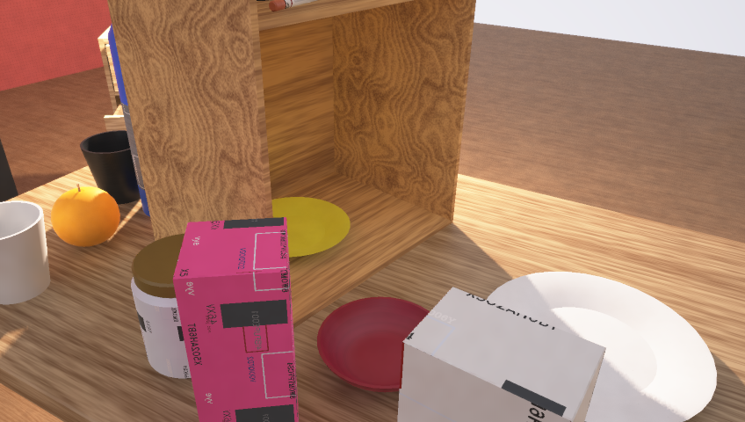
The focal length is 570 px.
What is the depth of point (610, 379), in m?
0.526
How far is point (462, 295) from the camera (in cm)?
36.4
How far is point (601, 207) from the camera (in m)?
2.107
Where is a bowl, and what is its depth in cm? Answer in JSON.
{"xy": [368, 341], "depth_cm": 56.3}
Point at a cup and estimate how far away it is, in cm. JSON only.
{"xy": [112, 165], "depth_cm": 75.7}
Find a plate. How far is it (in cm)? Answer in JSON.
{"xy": [635, 338], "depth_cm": 57.5}
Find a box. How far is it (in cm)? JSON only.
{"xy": [238, 319], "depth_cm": 36.2}
